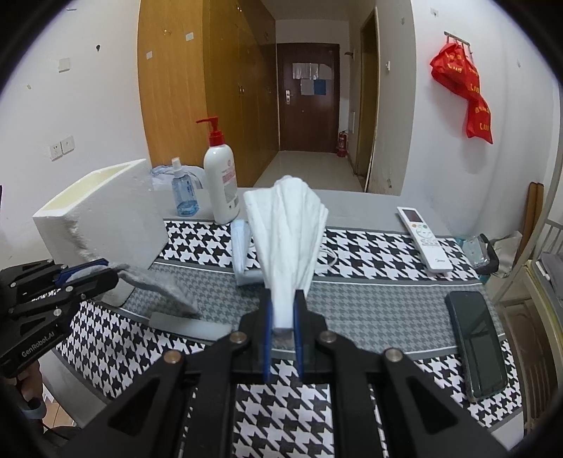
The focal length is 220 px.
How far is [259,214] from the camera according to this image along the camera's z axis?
0.157m

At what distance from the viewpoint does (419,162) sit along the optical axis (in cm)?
105.1

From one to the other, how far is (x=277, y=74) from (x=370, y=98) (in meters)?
1.796

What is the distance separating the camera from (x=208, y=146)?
4.388 ft

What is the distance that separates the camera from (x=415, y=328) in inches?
8.25

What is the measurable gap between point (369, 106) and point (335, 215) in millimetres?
2483

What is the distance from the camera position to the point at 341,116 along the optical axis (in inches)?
124.71

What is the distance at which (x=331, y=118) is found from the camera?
3.228m

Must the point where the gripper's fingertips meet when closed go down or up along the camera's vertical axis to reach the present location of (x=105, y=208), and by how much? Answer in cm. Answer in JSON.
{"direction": "up", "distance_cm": 7.6}

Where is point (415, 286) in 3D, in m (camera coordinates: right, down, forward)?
(0.192, 0.068, 0.262)

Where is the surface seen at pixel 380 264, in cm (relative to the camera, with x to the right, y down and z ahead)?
(15.1, 3.8, 30.3)

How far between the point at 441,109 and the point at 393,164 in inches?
22.18

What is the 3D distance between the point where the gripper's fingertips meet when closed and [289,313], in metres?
0.020

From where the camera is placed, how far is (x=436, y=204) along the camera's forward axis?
1.173 metres

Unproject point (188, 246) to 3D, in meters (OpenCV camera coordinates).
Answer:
(-0.165, 0.012, 0.356)

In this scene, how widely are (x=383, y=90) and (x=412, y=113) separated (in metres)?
0.674

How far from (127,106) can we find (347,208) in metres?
1.642

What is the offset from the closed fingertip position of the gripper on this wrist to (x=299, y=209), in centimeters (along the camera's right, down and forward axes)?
(1.1, -5.7, 1.9)

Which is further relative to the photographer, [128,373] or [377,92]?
[377,92]

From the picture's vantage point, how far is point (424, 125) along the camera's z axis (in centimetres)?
91.1

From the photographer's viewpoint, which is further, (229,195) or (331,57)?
(331,57)

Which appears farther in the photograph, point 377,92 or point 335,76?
point 335,76

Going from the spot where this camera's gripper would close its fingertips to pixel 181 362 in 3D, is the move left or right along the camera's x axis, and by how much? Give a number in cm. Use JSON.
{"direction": "left", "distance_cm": 3.6}

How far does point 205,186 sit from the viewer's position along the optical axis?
1.392 meters

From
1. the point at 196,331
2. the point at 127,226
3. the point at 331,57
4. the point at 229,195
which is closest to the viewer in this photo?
the point at 196,331

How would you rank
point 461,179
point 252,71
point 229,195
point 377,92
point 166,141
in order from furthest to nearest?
point 252,71 > point 377,92 > point 166,141 > point 461,179 > point 229,195

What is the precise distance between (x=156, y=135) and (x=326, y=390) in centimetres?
178.8
